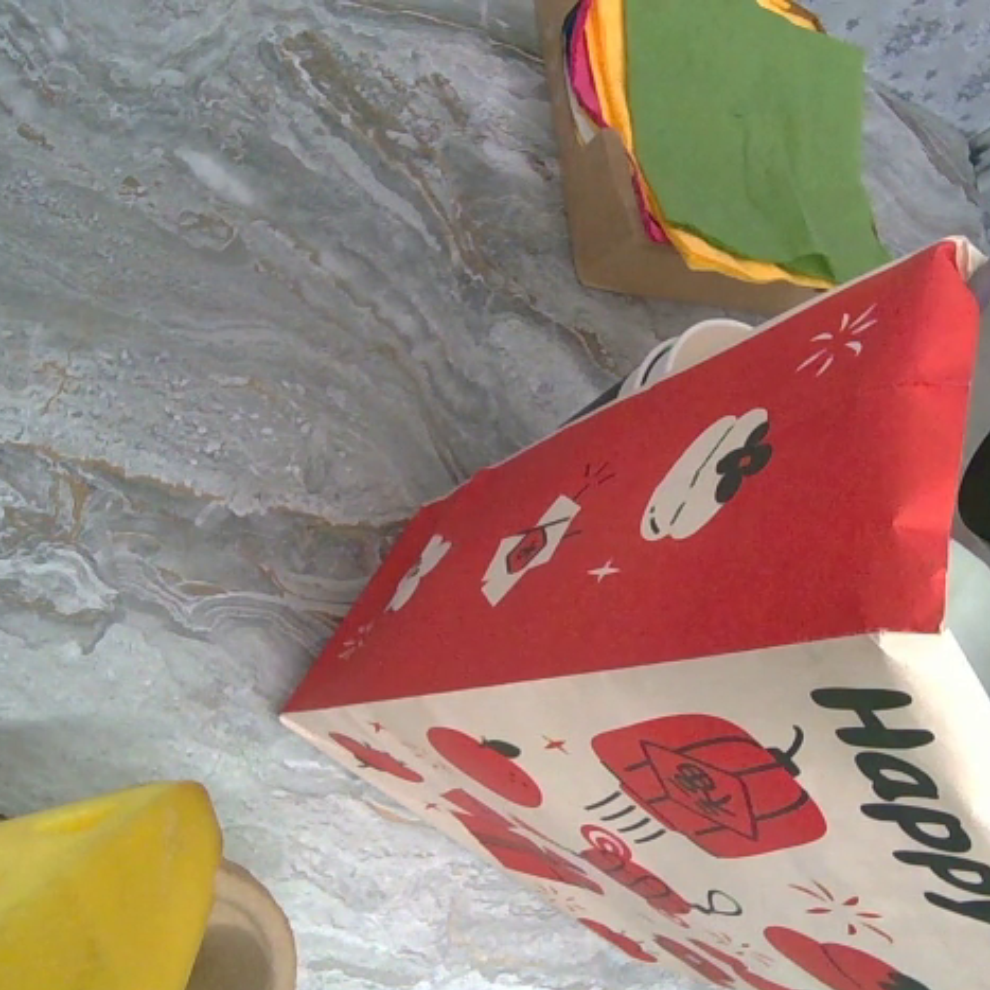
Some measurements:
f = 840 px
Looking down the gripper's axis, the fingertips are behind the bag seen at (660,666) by 2 in.
